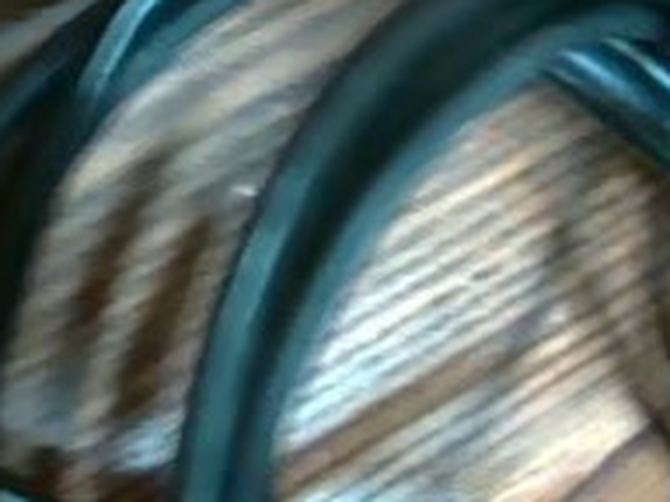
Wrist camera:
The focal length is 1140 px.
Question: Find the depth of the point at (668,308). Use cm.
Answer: 15.0 centimetres, roughly.

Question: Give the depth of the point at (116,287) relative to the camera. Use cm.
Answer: Somewhere near 11.7 centimetres.

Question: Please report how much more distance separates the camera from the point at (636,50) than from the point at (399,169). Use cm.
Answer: 2.0 centimetres, approximately.

